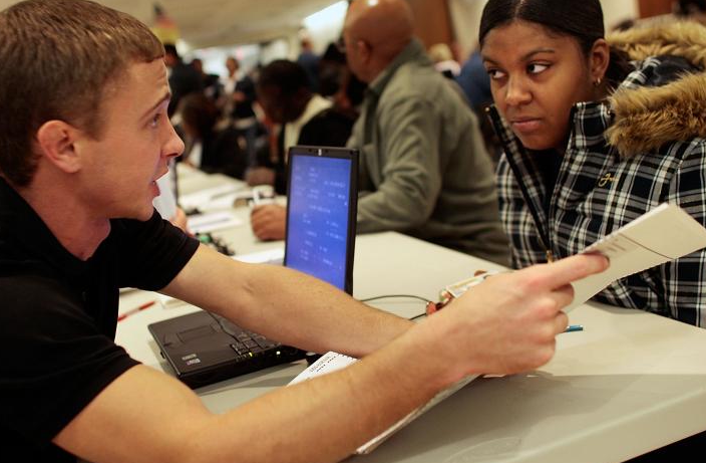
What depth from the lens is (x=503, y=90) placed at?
4.65 ft

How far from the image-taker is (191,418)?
74 centimetres

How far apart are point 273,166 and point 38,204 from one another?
338cm

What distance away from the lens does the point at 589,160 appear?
133 centimetres

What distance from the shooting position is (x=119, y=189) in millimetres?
884

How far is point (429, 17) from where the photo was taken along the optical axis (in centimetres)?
1102

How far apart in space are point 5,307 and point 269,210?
149 centimetres

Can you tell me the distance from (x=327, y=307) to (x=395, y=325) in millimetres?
117

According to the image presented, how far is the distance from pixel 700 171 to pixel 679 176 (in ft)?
0.11

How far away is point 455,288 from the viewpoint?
130 cm

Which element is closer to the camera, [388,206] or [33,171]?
[33,171]

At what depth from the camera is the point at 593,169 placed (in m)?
1.33

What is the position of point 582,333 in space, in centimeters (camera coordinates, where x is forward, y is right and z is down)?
(113, 39, 17)

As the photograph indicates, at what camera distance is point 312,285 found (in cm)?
115

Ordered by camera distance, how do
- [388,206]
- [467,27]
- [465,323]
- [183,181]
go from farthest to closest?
[467,27]
[183,181]
[388,206]
[465,323]

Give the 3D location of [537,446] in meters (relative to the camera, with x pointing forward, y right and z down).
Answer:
(0.80, 0.22, 0.26)

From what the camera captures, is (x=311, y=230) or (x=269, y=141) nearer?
(x=311, y=230)

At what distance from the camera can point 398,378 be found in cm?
77

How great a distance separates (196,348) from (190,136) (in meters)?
4.03

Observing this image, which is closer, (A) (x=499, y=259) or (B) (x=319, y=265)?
(B) (x=319, y=265)

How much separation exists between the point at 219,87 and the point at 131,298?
322 inches

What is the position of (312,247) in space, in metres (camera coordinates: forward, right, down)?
(1.52, -0.09, 0.04)

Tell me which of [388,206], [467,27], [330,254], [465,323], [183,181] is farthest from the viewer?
[467,27]
